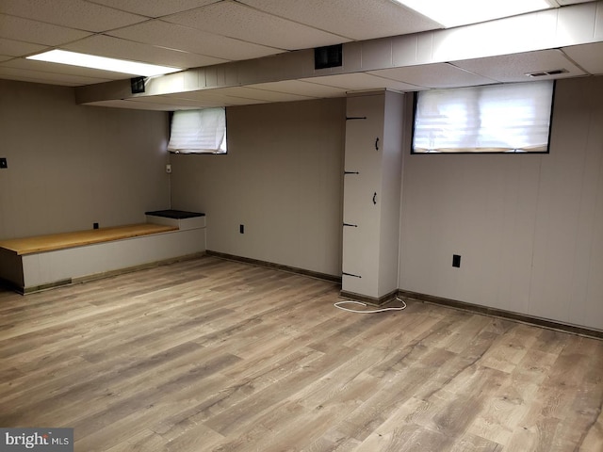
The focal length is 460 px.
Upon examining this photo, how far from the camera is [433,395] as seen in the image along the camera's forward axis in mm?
2807

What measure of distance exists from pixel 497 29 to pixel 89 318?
12.5 ft

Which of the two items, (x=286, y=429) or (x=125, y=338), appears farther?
(x=125, y=338)

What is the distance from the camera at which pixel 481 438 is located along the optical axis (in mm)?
2379

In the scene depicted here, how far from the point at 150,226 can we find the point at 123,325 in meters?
2.46

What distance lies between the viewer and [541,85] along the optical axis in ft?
12.1

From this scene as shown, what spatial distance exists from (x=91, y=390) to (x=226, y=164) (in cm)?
374

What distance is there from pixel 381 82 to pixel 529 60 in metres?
1.19

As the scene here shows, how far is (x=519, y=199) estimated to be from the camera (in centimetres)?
389

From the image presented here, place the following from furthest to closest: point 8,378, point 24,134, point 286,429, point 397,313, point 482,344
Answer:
point 24,134 → point 397,313 → point 482,344 → point 8,378 → point 286,429

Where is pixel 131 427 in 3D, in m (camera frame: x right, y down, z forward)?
(-0.90, 1.07, 2.43)

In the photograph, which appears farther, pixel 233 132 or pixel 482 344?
pixel 233 132

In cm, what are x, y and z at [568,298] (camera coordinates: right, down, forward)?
(218, 60, 376)

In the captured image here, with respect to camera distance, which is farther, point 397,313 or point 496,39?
point 397,313

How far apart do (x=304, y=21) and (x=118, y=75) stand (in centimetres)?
266

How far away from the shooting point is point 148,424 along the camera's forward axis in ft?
8.09

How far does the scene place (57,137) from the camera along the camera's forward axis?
18.1 ft

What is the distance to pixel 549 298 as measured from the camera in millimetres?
3844

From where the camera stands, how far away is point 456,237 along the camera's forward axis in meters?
4.28

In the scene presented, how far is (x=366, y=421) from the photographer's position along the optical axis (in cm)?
252

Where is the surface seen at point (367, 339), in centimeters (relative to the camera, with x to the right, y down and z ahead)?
(53, 90, 363)

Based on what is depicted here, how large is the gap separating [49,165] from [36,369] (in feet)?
10.5

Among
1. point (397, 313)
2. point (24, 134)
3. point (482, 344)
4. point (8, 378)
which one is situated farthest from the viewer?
point (24, 134)
